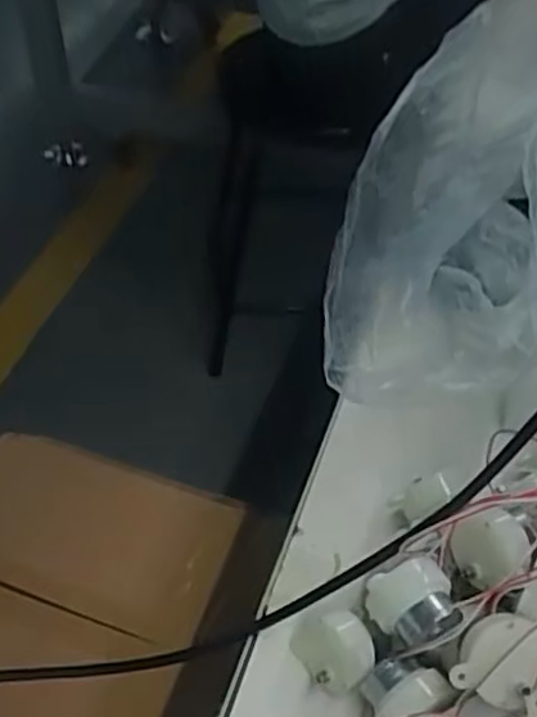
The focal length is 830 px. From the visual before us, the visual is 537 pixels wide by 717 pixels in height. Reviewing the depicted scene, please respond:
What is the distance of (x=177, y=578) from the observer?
2.086 feet

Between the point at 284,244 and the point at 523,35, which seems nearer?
the point at 523,35

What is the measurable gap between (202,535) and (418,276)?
0.298 meters

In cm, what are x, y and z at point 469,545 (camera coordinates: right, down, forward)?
(8.0, 7.4, 32.3)

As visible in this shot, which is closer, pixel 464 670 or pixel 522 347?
pixel 464 670

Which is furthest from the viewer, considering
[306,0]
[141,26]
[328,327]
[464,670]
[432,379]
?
[141,26]

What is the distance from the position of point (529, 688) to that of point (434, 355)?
172mm

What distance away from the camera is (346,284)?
438 mm

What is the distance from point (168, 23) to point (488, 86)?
197.4 cm

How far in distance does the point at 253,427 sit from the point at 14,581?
95.0 cm

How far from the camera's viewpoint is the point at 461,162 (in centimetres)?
49.3

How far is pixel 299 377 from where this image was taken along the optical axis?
1.467 metres

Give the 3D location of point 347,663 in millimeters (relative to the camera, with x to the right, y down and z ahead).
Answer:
(31, 119, 311)

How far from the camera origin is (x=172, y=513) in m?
0.658

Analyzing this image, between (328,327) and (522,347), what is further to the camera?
(328,327)

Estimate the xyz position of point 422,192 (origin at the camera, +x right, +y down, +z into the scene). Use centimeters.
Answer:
(8.8, -9.3, 49.6)

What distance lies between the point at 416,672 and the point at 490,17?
1.126 feet

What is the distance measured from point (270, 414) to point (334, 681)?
3.980 ft

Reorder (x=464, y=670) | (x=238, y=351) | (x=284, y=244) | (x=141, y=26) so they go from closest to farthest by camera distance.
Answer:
(x=464, y=670) → (x=238, y=351) → (x=284, y=244) → (x=141, y=26)

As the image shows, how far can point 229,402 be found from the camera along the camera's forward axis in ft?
5.038

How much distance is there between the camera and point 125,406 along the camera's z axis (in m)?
1.592

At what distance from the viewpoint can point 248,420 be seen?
154.5cm

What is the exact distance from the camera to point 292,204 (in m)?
1.565
